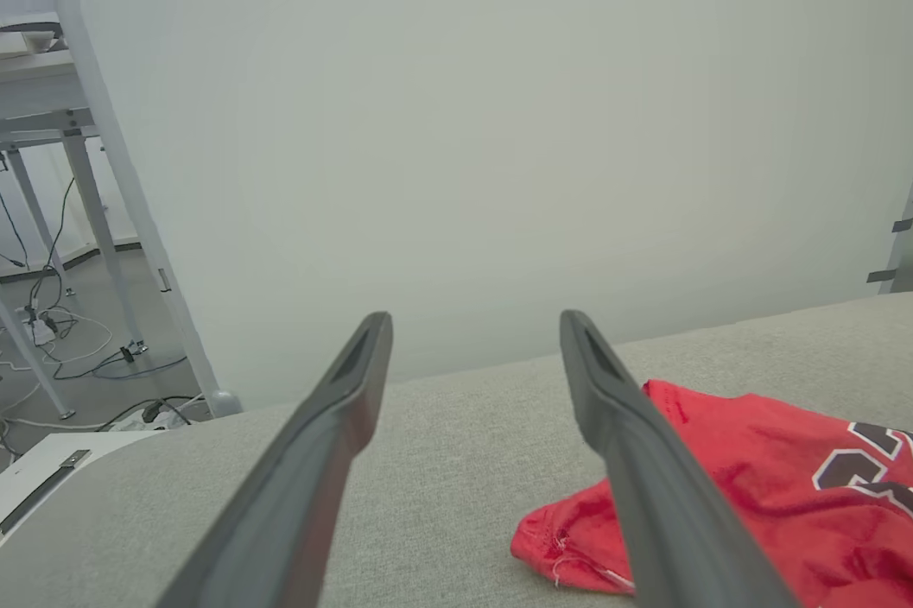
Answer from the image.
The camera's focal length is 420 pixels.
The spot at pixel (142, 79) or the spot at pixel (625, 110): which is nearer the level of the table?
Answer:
the spot at pixel (625, 110)
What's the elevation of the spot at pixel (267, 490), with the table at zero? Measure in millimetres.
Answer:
193 millimeters
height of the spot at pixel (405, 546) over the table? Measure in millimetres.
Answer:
0 millimeters
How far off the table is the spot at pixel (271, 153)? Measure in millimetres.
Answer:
239 millimeters
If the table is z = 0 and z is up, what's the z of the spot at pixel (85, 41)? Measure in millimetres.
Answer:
396 millimeters
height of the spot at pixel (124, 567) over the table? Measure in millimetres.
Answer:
0 millimeters
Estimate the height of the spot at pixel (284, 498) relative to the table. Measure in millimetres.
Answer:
192 millimeters
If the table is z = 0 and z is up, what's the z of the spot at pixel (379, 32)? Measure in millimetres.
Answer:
353 millimeters
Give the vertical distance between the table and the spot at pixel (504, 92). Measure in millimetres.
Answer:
267 millimeters
